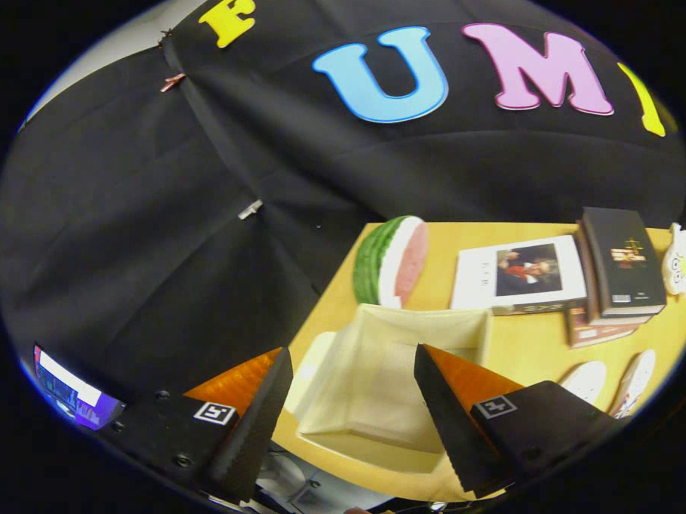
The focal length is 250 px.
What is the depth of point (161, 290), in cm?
69.4
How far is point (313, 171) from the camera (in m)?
0.859
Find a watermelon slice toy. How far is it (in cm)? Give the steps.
Location: (392, 254)
Edges: (358, 252), (422, 267)
Size in pixels = sqrt((422 - 358)^2 + (267 - 252)^2) = 66 px
Physical size: about 15.8 cm
Distance from the camera = focal length * physical size / size in pixels = 250 * 15.8 / 66 = 59.8 cm
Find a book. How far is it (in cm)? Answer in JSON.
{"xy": [518, 277], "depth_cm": 42.2}
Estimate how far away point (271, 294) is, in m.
1.085
